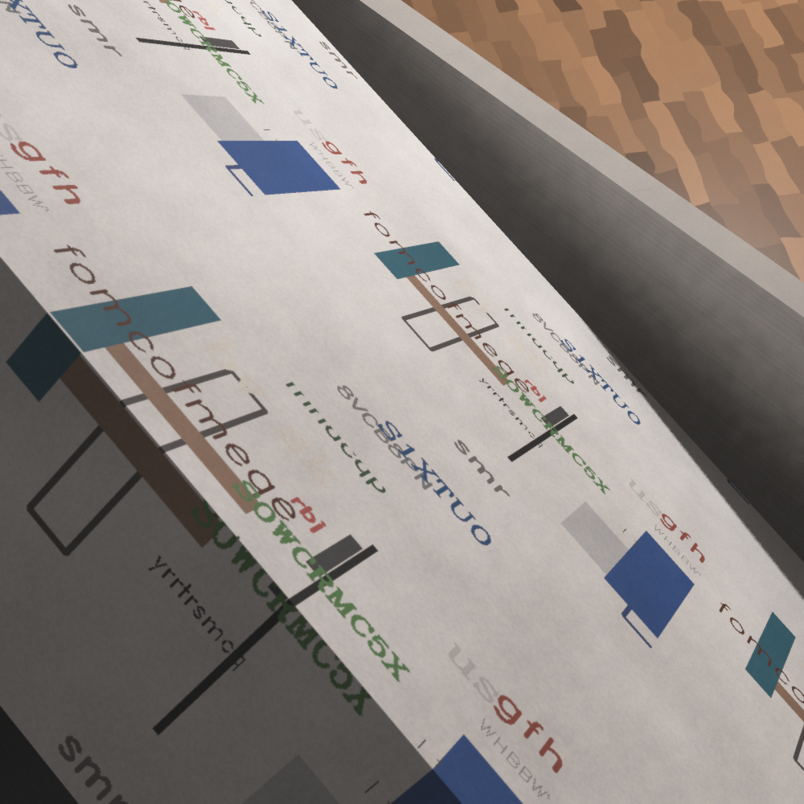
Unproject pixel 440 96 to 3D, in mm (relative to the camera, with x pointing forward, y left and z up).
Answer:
(430, -12, 91)

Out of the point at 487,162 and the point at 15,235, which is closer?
the point at 15,235

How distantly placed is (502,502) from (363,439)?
0.036 metres

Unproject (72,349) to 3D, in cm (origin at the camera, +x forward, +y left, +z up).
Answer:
(20.7, 4.7, 0.8)

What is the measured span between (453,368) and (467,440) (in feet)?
0.084

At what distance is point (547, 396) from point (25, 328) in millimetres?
150

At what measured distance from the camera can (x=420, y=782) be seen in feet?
0.646

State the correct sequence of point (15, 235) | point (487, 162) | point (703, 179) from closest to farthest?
point (15, 235), point (487, 162), point (703, 179)

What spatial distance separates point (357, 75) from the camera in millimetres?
403

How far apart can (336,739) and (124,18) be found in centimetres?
17.6

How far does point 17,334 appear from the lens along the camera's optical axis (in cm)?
21.0

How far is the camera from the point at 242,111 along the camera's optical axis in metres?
0.319

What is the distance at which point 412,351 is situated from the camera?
29.2 cm

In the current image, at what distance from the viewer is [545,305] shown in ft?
1.240

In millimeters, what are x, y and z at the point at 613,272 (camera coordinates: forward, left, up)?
(415, -61, 37)

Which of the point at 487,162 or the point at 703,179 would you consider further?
the point at 703,179

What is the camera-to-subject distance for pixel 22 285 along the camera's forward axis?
208mm

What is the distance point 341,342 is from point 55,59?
2.96 inches

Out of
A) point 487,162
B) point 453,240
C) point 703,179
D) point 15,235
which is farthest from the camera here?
point 703,179

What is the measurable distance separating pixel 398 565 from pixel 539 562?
4.6 cm

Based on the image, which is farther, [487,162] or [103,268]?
[487,162]

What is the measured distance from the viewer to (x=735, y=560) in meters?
0.343

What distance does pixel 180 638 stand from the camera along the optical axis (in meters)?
0.208
